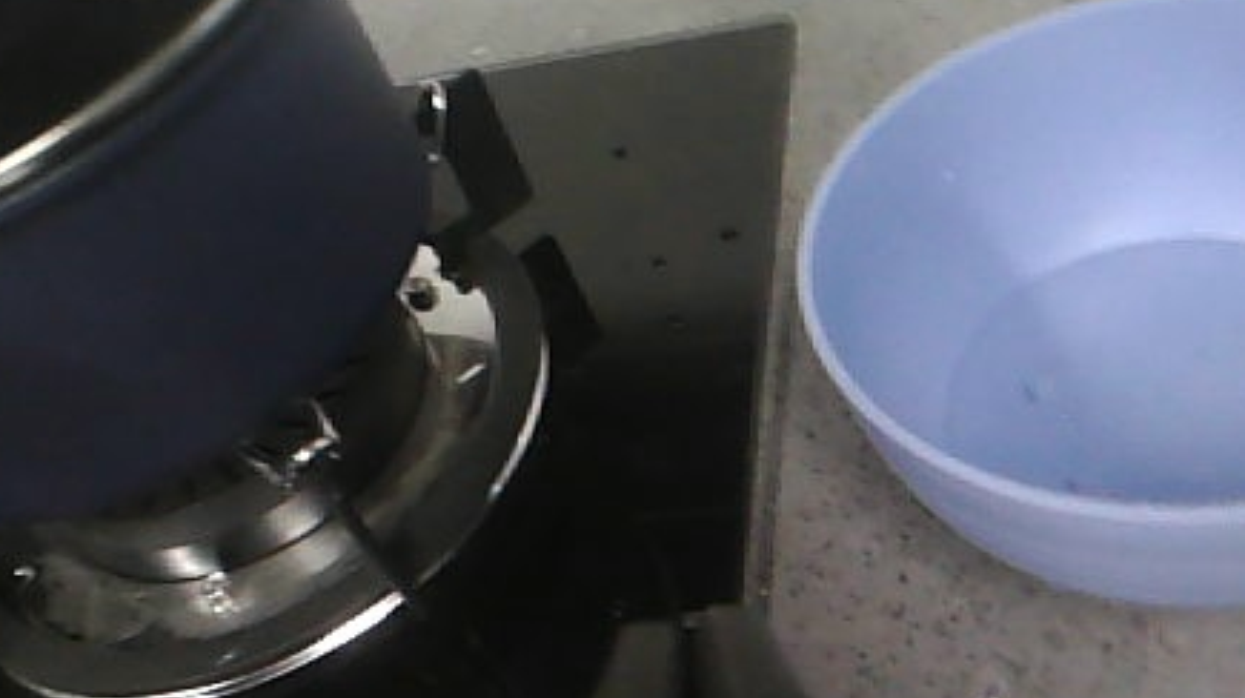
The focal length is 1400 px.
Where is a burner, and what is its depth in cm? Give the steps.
Position in the image: (184, 599)
Endpoints: (36, 689), (543, 341)
Size in the image = √((543 - 36)² + (689 - 341)²) = 615 px
True size ≈ 15.5 cm
Depth = focal length × true size / size in the image = 1400 × 15.5 / 615 = 35.3 cm
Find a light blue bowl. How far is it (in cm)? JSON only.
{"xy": [1200, 284], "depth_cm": 34.2}
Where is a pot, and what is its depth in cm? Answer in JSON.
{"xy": [101, 167], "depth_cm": 26.3}
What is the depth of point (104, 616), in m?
0.363
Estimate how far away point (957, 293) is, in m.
0.346
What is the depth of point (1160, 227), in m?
0.351
